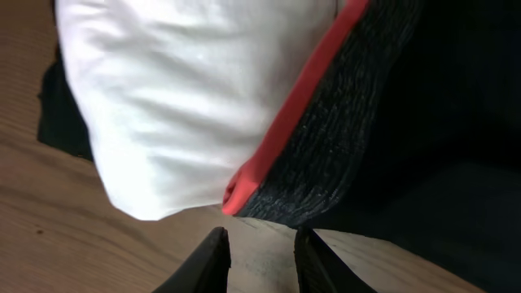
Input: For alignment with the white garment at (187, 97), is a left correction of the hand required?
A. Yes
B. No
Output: A
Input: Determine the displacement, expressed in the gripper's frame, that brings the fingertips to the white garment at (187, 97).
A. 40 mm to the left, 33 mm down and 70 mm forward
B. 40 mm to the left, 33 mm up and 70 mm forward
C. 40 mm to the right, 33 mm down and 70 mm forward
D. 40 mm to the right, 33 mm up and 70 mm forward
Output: B
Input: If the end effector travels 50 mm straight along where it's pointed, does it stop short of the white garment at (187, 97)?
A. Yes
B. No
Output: A
